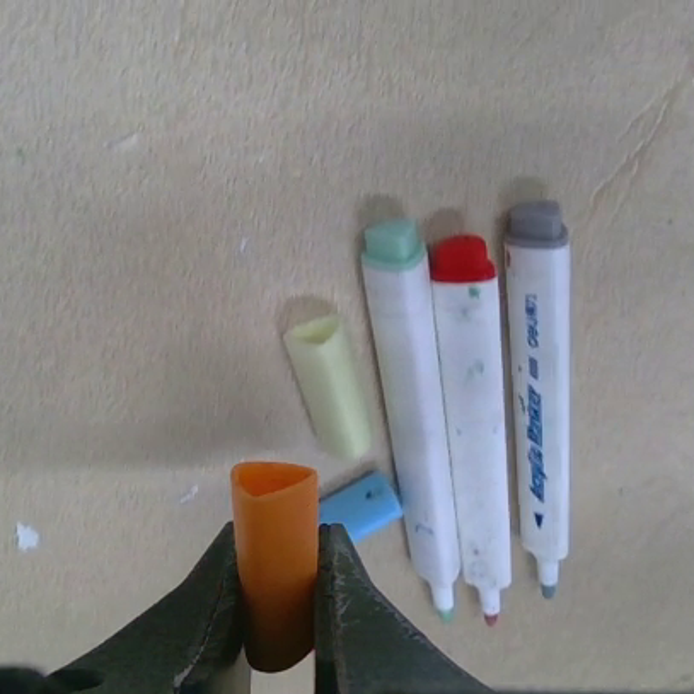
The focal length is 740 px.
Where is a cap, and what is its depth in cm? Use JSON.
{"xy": [462, 265], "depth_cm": 14.5}
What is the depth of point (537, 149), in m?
0.15
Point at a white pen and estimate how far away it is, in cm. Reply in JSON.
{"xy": [393, 260], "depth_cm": 14.1}
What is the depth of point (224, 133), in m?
0.13
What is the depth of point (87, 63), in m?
0.12
